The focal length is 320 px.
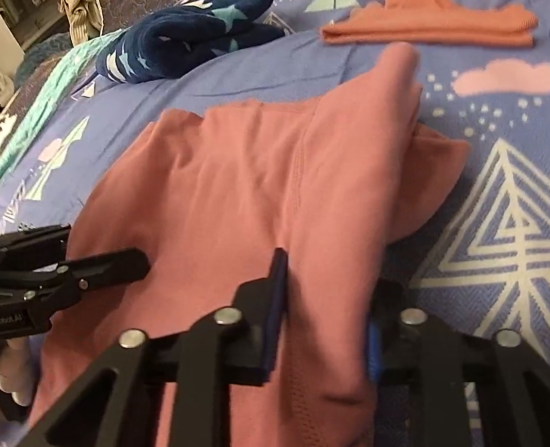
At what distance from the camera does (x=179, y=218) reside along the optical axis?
178mm

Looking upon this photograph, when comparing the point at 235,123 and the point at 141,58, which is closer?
the point at 235,123

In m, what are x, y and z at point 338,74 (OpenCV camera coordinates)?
(0.045, -0.110, 0.213)

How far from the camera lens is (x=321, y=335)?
3.47 inches

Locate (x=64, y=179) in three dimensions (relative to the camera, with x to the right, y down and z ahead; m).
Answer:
(-0.257, -0.040, 0.320)

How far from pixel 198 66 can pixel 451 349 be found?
37.5 centimetres

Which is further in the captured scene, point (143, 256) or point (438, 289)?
point (143, 256)

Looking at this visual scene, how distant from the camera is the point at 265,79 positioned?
251 mm

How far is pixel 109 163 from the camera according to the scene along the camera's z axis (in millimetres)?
278

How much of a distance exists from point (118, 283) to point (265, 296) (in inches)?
4.09

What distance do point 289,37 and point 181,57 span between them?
131 mm

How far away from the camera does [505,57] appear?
158 millimetres

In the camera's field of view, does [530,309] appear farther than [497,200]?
No

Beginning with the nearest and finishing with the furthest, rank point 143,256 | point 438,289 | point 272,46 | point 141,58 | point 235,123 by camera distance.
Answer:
point 438,289, point 143,256, point 235,123, point 272,46, point 141,58

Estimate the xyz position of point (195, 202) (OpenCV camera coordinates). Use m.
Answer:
(-0.046, -0.011, 0.179)

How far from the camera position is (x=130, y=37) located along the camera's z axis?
34.9 centimetres

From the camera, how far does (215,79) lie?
0.941ft

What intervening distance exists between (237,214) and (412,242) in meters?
0.09

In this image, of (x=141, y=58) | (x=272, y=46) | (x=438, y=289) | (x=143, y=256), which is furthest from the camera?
(x=141, y=58)

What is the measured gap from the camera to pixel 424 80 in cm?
17.7

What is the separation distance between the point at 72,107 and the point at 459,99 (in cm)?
73.0

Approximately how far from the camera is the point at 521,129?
12.5 centimetres
